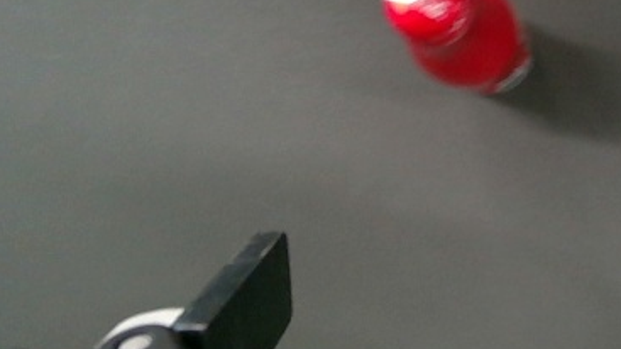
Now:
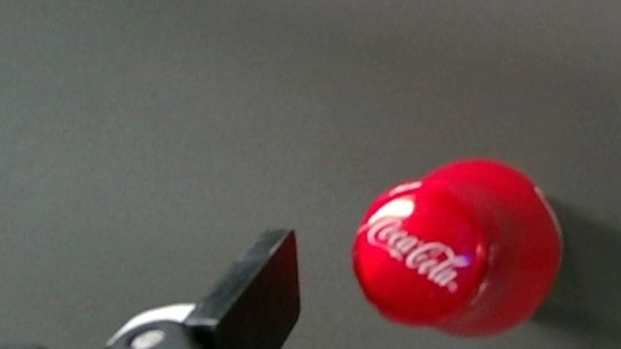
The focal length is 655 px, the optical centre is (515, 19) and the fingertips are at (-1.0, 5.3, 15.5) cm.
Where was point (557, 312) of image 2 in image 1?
[525, 104]
